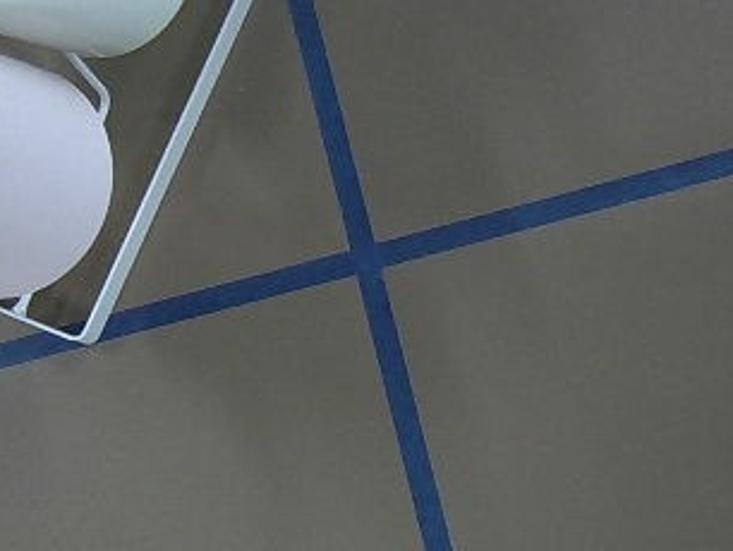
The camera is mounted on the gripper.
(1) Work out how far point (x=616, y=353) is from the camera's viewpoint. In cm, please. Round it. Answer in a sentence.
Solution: Relative to the camera, point (x=616, y=353) sits at a depth of 41 cm.
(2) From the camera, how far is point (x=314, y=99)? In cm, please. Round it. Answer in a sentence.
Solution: The distance from the camera to point (x=314, y=99) comes out to 44 cm.
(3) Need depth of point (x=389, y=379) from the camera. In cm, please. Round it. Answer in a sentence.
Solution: The range from the camera to point (x=389, y=379) is 42 cm.
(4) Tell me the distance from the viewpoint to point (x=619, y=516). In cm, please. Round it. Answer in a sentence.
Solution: The range from the camera to point (x=619, y=516) is 40 cm.
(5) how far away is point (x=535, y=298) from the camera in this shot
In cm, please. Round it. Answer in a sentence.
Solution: Judging by eye, point (x=535, y=298) is 42 cm from the camera.
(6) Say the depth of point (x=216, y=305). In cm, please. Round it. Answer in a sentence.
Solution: In this image, the depth of point (x=216, y=305) is roughly 44 cm.
